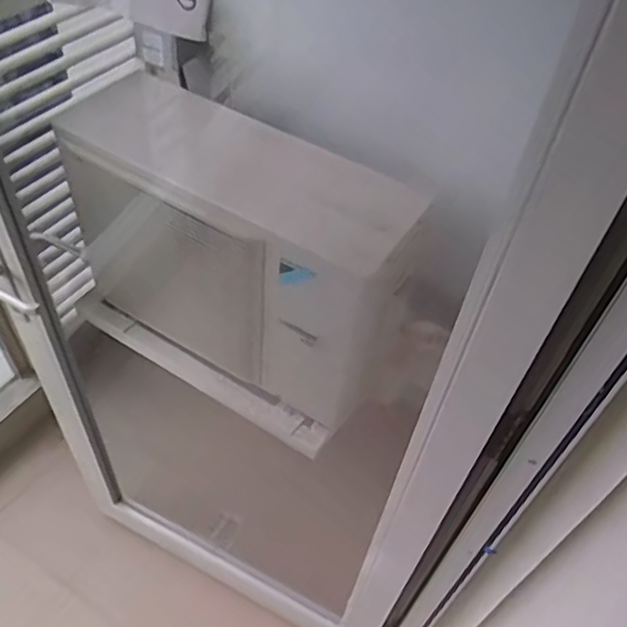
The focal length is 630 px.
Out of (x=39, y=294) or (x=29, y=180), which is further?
(x=29, y=180)

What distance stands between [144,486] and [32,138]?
1.04 metres

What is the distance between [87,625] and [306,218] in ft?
4.06

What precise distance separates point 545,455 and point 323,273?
58.2cm

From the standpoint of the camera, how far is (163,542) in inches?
65.30

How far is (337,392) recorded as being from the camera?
144.3cm

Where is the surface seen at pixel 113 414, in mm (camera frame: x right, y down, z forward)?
(-599, 301, 1872)

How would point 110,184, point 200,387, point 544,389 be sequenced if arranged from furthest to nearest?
point 200,387
point 110,184
point 544,389

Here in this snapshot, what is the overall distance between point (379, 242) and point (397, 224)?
62mm

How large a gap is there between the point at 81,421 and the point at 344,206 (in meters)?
0.73

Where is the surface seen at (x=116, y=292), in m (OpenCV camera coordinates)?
(-0.541, -0.057, 1.720)

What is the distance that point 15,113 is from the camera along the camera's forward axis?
1.45m

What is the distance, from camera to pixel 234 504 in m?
1.89

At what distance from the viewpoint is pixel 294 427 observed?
1.60 metres

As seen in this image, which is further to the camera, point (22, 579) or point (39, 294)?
point (22, 579)

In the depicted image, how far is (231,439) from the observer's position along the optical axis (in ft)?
6.16

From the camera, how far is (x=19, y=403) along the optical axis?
6.042ft

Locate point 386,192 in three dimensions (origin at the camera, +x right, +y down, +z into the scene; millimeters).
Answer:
(150, -247, 1275)

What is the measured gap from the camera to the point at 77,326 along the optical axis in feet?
5.95

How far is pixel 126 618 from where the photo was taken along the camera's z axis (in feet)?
5.47

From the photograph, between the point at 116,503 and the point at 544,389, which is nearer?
the point at 544,389

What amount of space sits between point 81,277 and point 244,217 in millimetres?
801

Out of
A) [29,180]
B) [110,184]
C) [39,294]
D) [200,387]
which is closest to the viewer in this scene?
[39,294]
